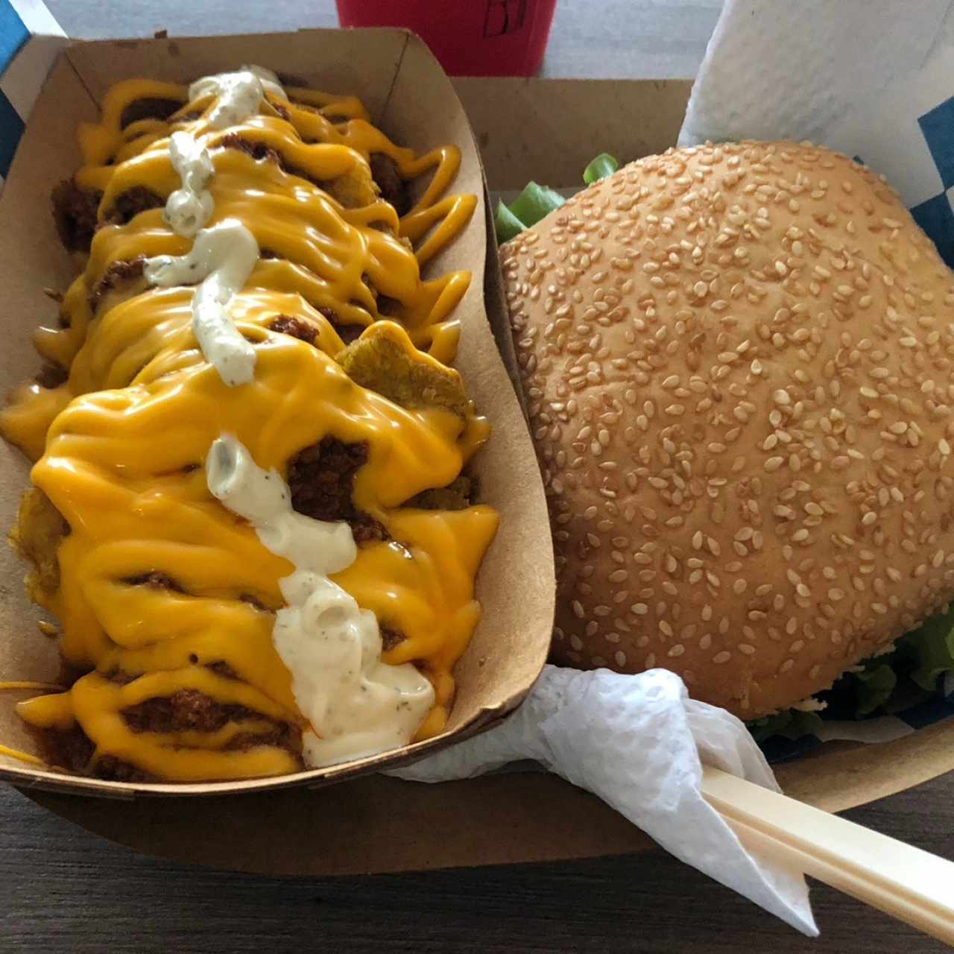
1. I'd like to know the width of the white paper napkin at (637, 769).
[A] 4.0 in [B] 8.3 in [C] 17.3 in [D] 1.9 in
[D] 1.9 in
2. distance from camera to the white paper napkin at (637, 769)?
[A] 5.7 in [B] 2.7 in [C] 12.1 in
[C] 12.1 in
